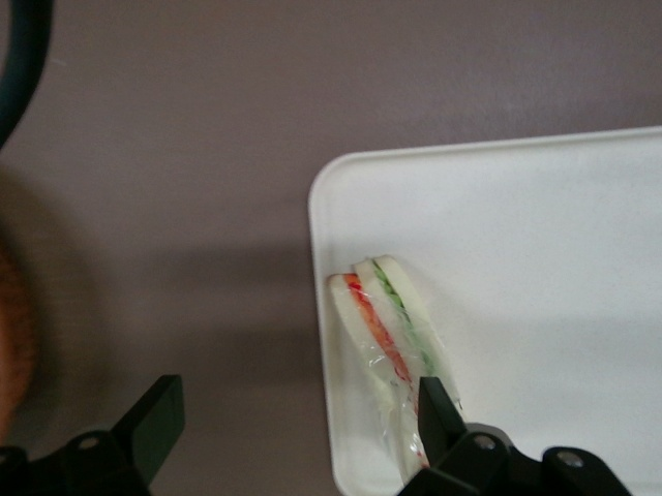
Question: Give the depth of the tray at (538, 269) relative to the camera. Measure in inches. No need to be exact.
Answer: From the lens, the tray at (538, 269) is about 11 in away.

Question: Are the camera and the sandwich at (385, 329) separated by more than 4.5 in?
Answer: Yes

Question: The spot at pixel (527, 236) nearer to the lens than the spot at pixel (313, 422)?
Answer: Yes

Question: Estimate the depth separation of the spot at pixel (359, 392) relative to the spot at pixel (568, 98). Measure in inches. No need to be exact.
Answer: In this image, the spot at pixel (359, 392) is behind the spot at pixel (568, 98) by roughly 2 in.

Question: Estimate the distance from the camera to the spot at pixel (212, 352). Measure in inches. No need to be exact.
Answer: As far as I can tell, the spot at pixel (212, 352) is 12 in from the camera.

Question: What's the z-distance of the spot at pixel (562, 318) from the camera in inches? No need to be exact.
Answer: From where the picture was taken, the spot at pixel (562, 318) is about 11 in away.

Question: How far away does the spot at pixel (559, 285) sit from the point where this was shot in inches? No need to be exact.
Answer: The distance between the lens and the spot at pixel (559, 285) is 11 in.

